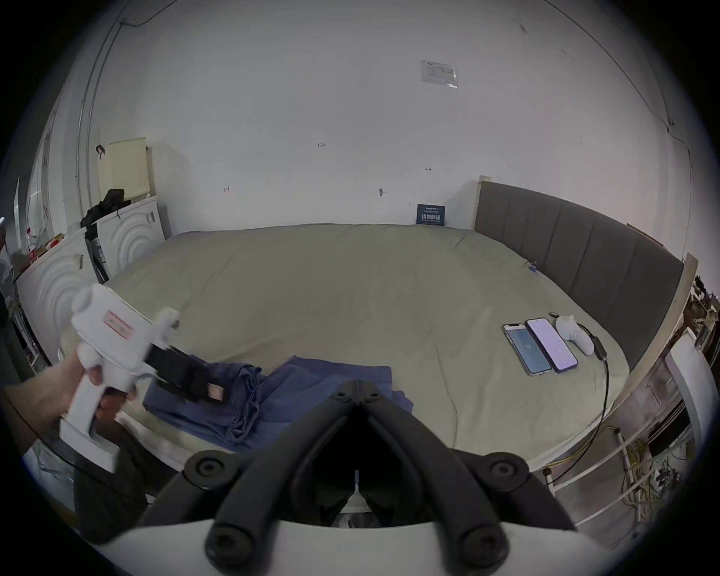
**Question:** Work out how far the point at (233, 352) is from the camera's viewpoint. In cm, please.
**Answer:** Its depth is about 34.7 centimetres.

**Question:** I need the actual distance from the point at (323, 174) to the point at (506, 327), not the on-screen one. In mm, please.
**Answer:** Around 1139 millimetres.

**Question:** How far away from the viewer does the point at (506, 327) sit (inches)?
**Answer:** It's roughly 16.1 inches from the lens.

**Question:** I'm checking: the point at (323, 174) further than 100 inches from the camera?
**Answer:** No.

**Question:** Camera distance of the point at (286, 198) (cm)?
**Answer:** About 115.3 centimetres.

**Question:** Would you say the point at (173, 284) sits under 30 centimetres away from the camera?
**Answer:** No.

